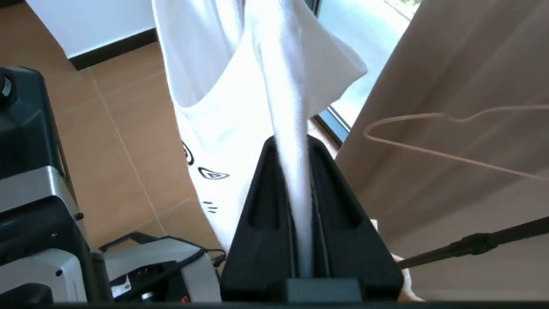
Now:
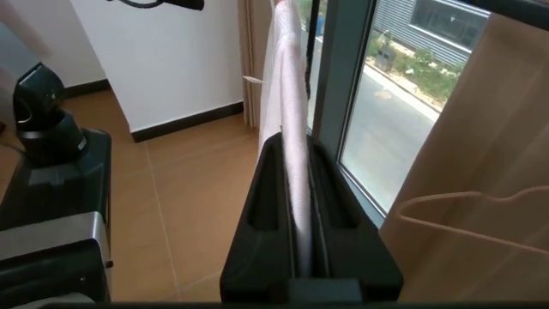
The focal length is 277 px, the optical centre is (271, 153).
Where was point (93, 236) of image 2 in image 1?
[53, 193]
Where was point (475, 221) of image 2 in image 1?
[429, 132]
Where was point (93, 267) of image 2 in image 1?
[61, 222]
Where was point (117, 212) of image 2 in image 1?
[76, 149]
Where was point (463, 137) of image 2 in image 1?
[427, 52]
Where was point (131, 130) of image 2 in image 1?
[68, 55]
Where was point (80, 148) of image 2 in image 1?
[6, 95]
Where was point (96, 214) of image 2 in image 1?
[49, 169]
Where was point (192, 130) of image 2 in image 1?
[141, 50]
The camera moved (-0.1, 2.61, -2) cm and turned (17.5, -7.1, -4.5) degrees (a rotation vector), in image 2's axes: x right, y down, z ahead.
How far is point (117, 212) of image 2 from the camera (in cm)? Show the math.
Same point in image 1: (76, 149)
Lens distortion: small
With the camera's turn undone = (76, 149) rotated by (-17.5, 7.1, 4.5) degrees = (116, 219)
Disparity in y = 219 - 212 = 7 px, too small to triangulate
Depth ~ 146.8 cm
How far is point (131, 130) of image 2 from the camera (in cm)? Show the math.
Same point in image 1: (68, 55)
Lens distortion: small
With the camera's turn undone = (68, 55) rotated by (-17.5, 7.1, 4.5) degrees = (131, 135)
Disparity in y = 135 - 130 = 5 px, too small to triangulate
Depth ~ 182.5 cm
